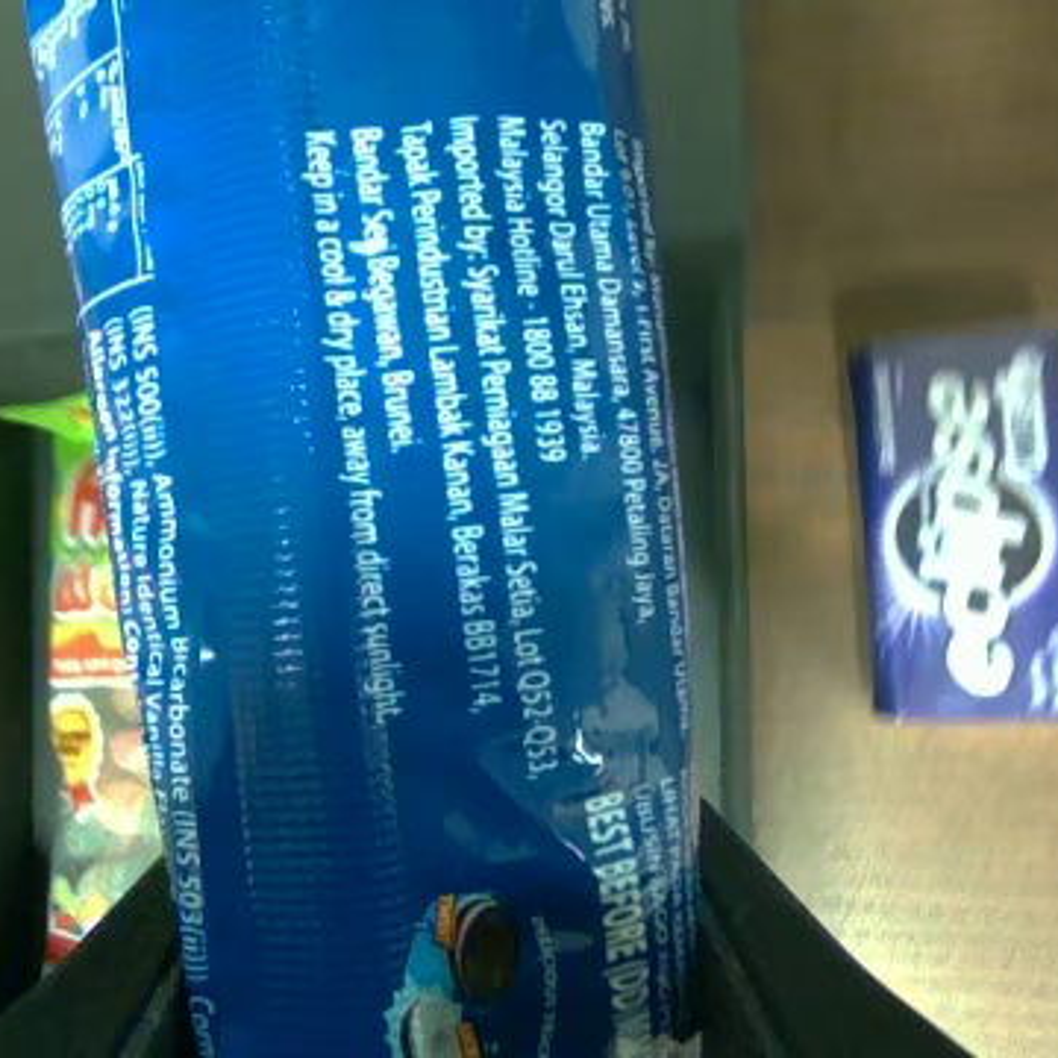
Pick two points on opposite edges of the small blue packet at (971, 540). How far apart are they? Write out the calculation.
Physical size ≈ 7.5 cm
Endpoints: (955, 336), (985, 717)
Size in the image = √((985 - 955)² + (717 - 336)²) = 382 px
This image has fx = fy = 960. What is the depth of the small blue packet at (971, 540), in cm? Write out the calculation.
Depth = focal length × physical size / size in the image = 960 × 7.5 / 382 = 18.8 cm
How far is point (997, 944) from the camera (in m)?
0.20
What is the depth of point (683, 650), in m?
0.07
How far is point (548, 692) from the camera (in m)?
0.06
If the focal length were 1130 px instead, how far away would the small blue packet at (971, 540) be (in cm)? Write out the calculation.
Depth = focal length × physical size / size in the image = 1130 × 7.5 / 382 = 22.2 cm
